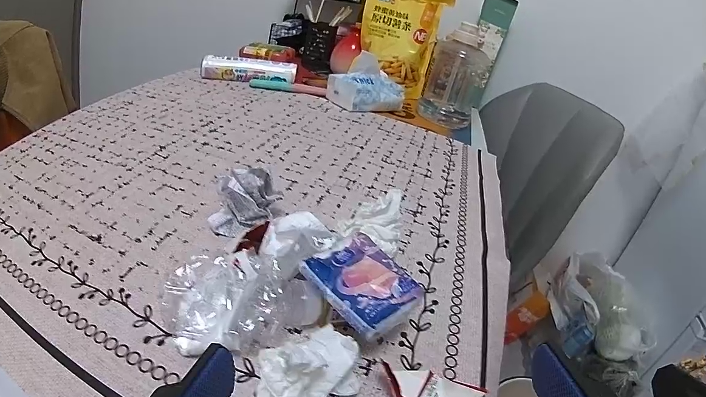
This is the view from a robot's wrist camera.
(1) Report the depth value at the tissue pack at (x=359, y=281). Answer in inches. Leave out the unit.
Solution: 9.4
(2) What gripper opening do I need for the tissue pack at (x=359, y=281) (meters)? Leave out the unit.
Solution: 0.066
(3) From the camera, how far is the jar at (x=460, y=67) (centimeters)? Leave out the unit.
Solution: 69.1
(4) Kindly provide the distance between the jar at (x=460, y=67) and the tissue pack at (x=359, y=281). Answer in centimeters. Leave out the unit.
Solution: 61.6
